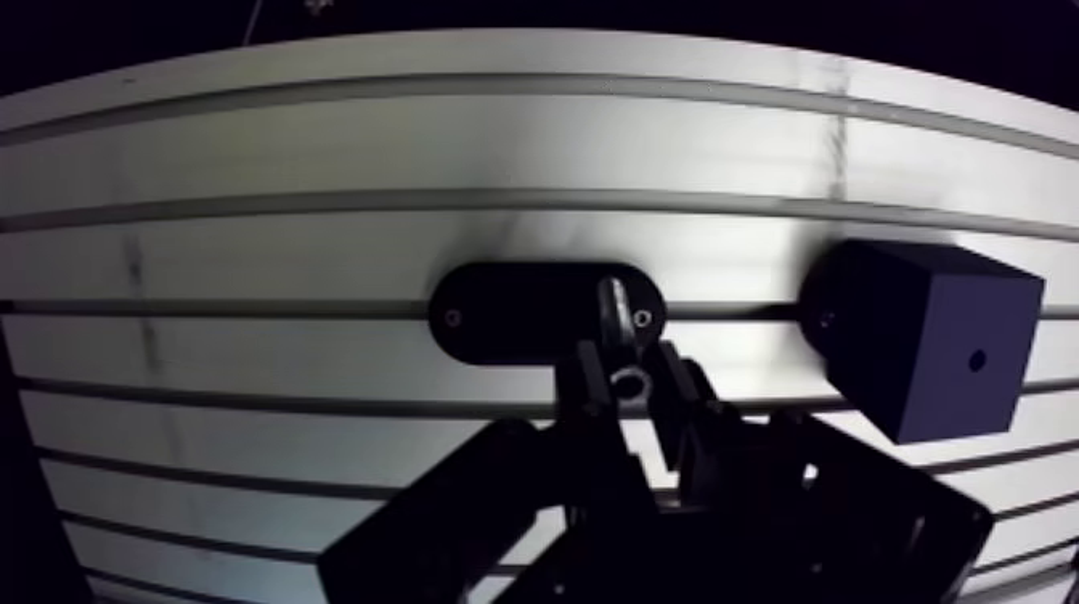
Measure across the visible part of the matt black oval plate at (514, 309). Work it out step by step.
Actual size: about 10.4 cm
Edge pixels: (427, 314), (665, 314)
Size in pixels = 665 - 427 = 238 px
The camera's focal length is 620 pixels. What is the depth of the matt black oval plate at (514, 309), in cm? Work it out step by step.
Depth = focal length * actual size / size in pixels = 620 * 10.4 / 238 = 27.1 cm
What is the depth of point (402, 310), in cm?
28.2
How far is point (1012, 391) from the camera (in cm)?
21.1
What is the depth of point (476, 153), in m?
0.256
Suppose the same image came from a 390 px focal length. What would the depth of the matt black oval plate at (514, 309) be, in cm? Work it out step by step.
Depth = focal length * actual size / size in pixels = 390 * 10.4 / 238 = 17.0 cm
